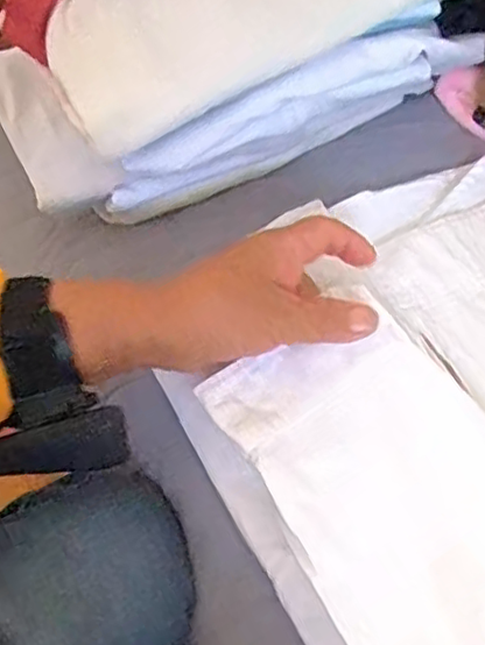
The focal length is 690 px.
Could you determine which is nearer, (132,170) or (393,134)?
(132,170)

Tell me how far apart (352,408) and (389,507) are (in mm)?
52

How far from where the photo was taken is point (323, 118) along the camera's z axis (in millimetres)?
451

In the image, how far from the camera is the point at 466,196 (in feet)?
1.489

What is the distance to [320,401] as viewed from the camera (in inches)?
14.25

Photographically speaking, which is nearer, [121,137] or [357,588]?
[357,588]

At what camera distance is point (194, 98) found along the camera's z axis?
1.277 ft

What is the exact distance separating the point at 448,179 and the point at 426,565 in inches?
10.13

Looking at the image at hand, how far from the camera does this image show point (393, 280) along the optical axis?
416 mm

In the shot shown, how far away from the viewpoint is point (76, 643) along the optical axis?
325 mm

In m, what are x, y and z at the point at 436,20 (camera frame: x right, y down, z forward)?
(0.127, -0.198, 0.451)

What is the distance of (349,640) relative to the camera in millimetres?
312

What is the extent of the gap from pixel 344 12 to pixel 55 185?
0.664 ft

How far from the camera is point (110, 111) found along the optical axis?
38.6cm

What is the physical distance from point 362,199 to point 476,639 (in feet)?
0.881

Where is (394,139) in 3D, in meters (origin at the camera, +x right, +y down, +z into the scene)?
(0.111, -0.134, 0.503)

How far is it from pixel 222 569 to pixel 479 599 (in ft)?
0.408

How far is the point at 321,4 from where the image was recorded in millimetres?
407

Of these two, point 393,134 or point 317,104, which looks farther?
point 393,134

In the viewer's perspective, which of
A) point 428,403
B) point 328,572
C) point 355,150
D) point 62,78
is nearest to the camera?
point 328,572

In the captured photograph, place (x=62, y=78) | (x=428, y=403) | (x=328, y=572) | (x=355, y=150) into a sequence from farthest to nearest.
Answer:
(x=355, y=150), (x=62, y=78), (x=428, y=403), (x=328, y=572)

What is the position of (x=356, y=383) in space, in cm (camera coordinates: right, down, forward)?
(6.0, 3.2, 36.3)

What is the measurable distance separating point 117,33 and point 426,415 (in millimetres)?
279
